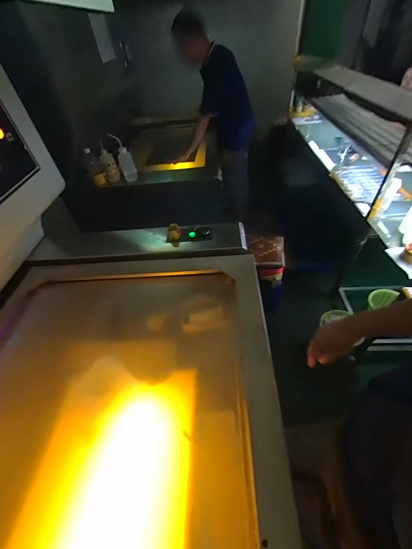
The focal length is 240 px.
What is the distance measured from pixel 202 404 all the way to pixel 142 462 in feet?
0.88

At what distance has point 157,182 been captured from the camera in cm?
146.5

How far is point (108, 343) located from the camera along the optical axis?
1.04 meters

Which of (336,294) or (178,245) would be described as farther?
(336,294)

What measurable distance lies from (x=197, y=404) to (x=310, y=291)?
1.54m

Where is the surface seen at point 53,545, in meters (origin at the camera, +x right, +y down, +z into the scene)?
(-0.387, 0.688, 0.604)

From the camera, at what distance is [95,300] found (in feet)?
3.25

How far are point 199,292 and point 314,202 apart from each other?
1.19 meters

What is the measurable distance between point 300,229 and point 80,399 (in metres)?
1.71

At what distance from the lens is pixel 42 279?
2.899ft

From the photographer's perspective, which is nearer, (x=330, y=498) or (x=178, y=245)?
(x=330, y=498)

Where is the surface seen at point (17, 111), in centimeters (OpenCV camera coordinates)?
(-55.4, -47.9, 69.7)

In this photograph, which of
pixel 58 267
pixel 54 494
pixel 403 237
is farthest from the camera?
pixel 403 237

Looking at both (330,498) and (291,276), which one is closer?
(330,498)

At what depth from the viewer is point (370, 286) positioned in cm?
183.5

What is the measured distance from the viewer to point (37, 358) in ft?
2.96

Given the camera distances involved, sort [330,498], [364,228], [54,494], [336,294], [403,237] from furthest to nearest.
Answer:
1. [336,294]
2. [364,228]
3. [403,237]
4. [54,494]
5. [330,498]

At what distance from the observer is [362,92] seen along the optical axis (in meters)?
1.41

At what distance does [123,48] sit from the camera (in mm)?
1734

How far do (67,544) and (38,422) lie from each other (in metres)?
0.39

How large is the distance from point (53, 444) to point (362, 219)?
1832 mm

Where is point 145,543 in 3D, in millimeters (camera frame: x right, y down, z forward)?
(-162, 725, 639)

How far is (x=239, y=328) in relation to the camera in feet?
2.46
